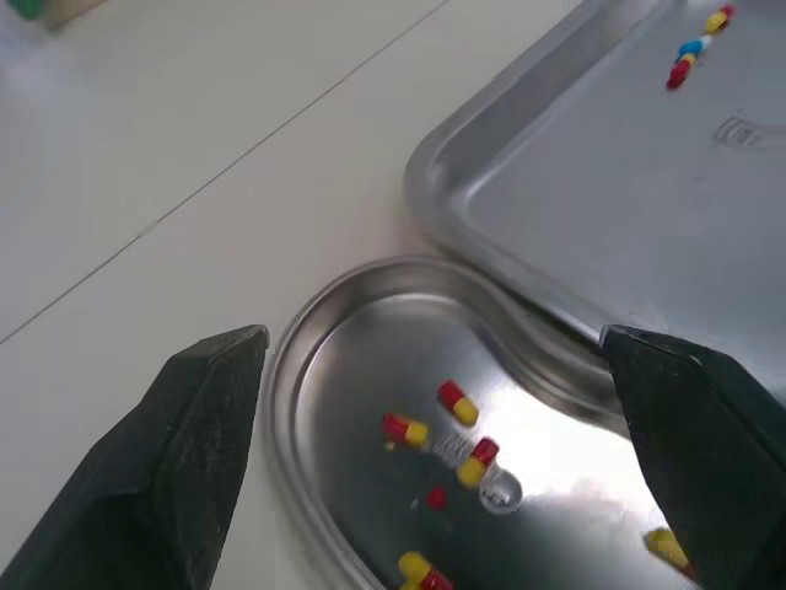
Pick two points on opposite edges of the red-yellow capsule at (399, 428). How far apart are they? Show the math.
Physical size: about 1.8 cm
Edges: (382, 423), (428, 438)
Size in pixels = sqrt((428 - 382)^2 + (438 - 423)^2) = 48 px
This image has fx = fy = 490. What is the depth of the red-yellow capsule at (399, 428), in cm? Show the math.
Distance = focal length * physical size / size in pixels = 490 * 1.8 / 48 = 18.4 cm
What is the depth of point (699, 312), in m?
0.193
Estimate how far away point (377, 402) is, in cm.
19.2
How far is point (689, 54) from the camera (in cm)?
27.0
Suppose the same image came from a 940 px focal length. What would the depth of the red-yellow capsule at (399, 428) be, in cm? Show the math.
Distance = focal length * physical size / size in pixels = 940 * 1.8 / 48 = 35.2 cm
